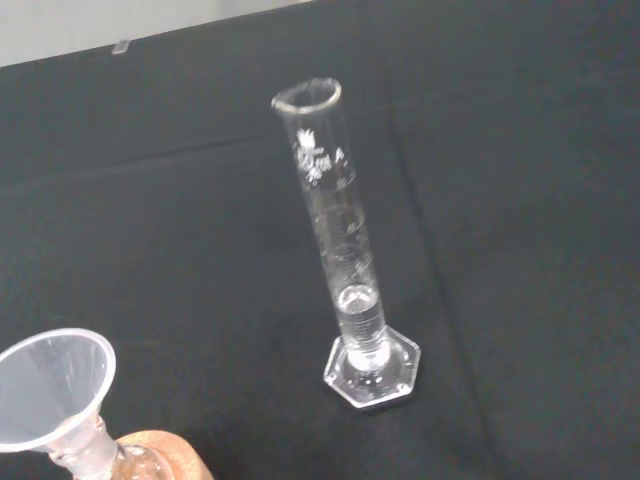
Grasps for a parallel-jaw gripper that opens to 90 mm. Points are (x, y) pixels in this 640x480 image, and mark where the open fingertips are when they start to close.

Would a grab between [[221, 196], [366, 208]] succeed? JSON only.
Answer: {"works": false, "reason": "misses"}

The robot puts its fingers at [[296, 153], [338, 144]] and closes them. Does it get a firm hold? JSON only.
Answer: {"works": false, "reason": "too_narrow"}

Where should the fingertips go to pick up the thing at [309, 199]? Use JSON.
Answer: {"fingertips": [[263, 161], [372, 136]]}

